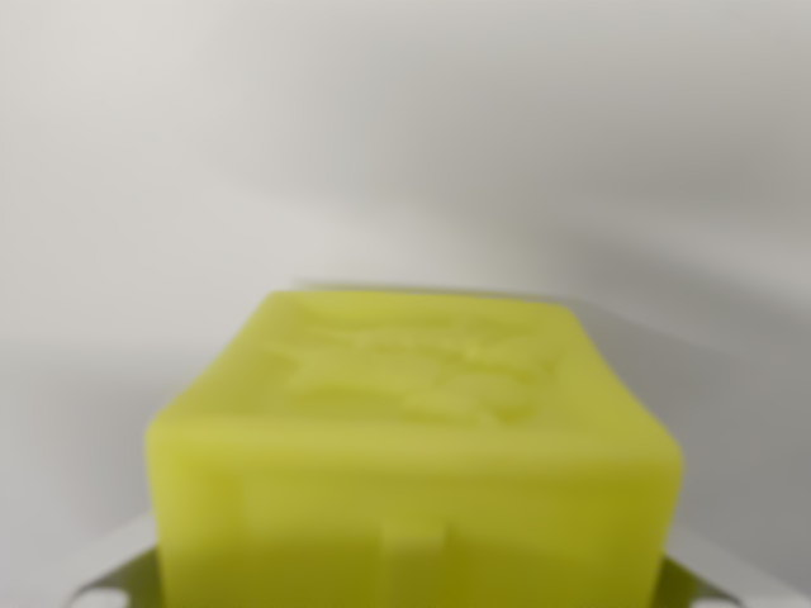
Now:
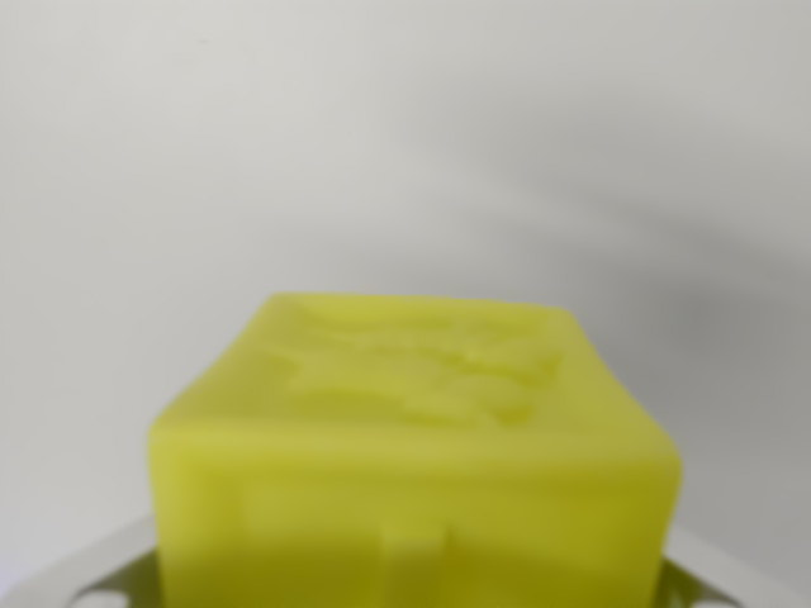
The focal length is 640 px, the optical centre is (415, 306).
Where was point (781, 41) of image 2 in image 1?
out of view
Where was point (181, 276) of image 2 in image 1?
out of view
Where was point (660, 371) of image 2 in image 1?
out of view
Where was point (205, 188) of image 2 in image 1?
out of view
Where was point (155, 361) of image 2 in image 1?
out of view
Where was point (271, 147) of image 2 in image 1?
[22, 190]
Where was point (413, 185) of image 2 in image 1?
[411, 287]
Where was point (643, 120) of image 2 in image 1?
out of view
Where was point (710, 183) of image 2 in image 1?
out of view
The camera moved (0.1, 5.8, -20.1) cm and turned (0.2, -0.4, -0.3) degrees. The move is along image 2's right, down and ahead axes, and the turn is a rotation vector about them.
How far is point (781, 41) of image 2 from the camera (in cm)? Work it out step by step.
Same point in image 1: out of view, so can't triangulate
Depth ≈ 30.5 cm
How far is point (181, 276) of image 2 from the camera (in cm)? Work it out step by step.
Same point in image 1: out of view, so can't triangulate
Depth ≈ 33.7 cm
